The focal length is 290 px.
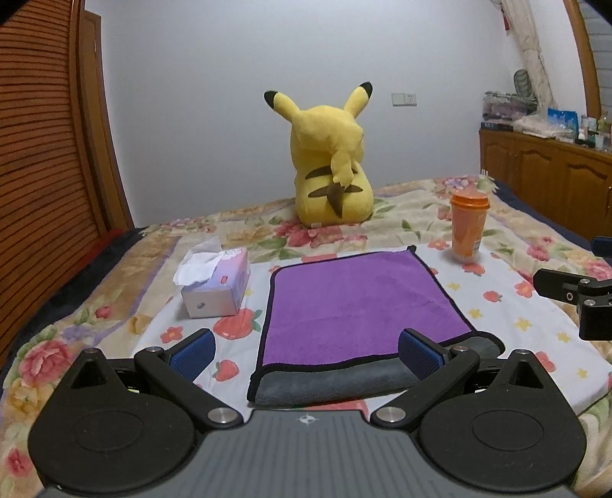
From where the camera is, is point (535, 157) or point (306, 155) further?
point (535, 157)

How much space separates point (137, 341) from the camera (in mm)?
417

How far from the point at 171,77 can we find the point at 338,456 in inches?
77.46

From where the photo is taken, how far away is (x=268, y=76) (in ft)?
4.633

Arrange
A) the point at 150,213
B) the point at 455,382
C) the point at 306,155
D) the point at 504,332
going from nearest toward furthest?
the point at 455,382
the point at 504,332
the point at 306,155
the point at 150,213

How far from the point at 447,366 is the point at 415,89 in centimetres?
192.4

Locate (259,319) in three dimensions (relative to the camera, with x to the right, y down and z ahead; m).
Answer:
(-0.077, 0.083, 0.429)

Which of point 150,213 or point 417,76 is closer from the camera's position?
point 417,76

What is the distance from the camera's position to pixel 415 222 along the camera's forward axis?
2.477ft

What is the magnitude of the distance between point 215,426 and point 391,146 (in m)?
1.871

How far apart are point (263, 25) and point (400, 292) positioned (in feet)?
5.737

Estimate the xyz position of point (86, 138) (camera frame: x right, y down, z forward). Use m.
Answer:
(-0.731, -0.417, 0.646)

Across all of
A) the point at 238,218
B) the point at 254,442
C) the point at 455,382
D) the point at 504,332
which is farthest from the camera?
the point at 238,218

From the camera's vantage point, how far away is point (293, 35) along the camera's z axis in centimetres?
129.6

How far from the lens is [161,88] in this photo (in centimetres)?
136.2

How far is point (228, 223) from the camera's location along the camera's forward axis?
37.61 inches

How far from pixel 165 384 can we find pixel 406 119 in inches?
75.17

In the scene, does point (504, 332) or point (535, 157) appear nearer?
point (504, 332)

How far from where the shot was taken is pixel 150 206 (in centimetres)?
171.3

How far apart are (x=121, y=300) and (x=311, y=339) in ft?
1.451

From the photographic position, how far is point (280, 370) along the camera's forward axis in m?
0.306

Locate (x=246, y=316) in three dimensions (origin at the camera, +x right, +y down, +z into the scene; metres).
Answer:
(-0.099, 0.081, 0.439)

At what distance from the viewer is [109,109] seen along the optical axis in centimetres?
136.3
